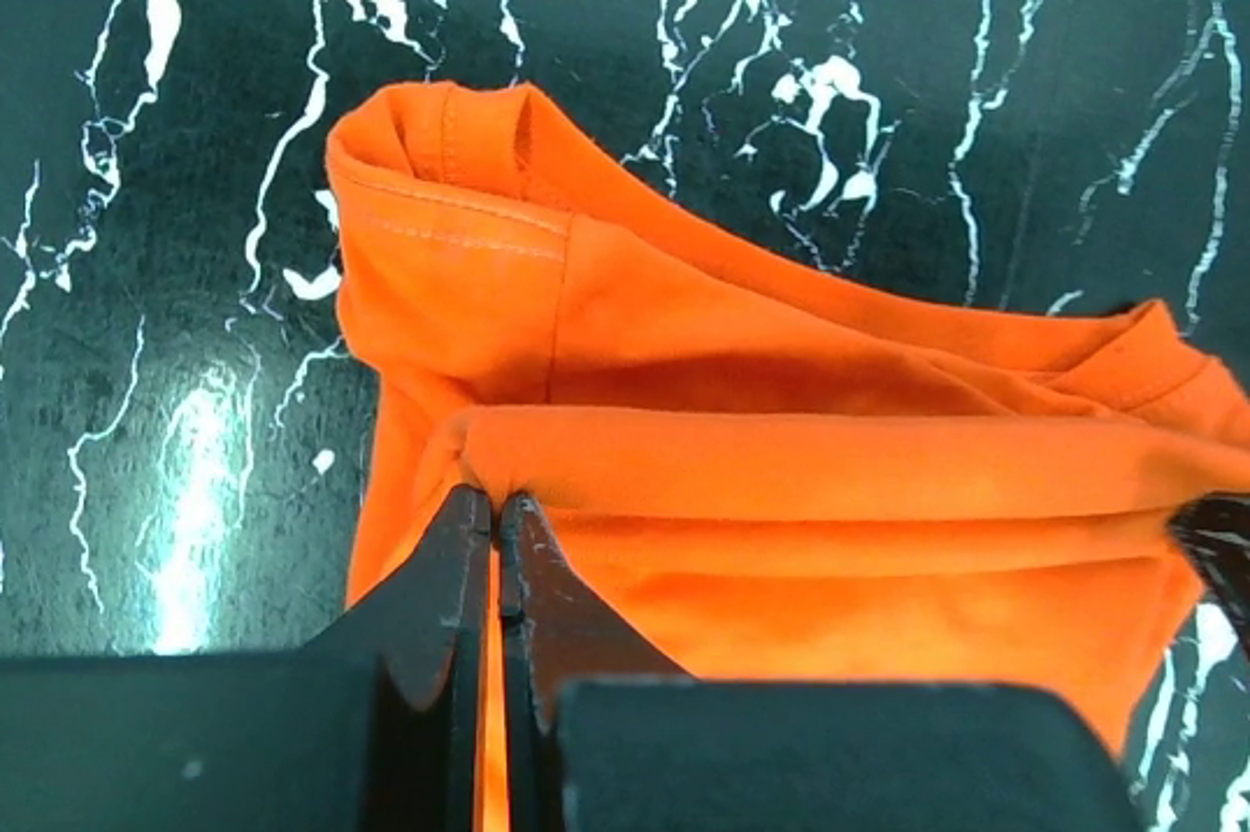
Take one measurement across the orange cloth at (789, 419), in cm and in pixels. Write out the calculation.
Physical size ≈ 19.6 cm
Edge pixels: (342, 322), (1178, 504)
Size in pixels = √((1178 - 342)² + (504 - 322)²) = 856 px
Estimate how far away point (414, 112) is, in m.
0.22
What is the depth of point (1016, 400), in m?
0.23
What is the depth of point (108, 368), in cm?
24.3
